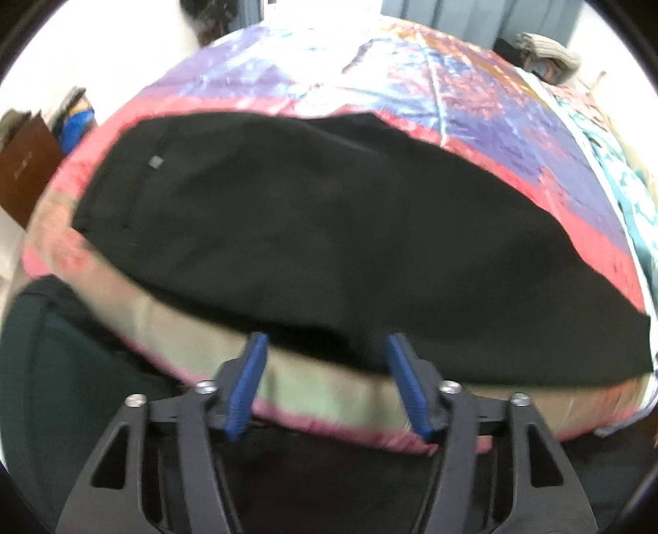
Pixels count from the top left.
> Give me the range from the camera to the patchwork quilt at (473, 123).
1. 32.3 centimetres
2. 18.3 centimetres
1
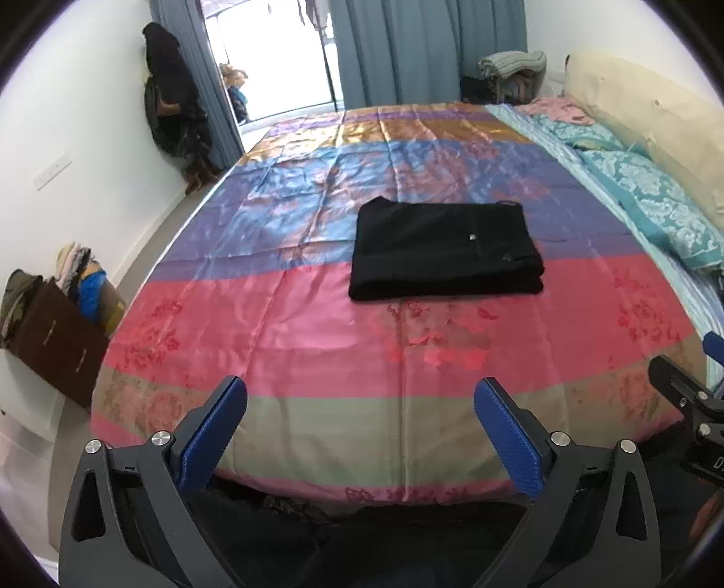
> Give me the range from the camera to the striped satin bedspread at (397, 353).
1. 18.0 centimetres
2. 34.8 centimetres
2
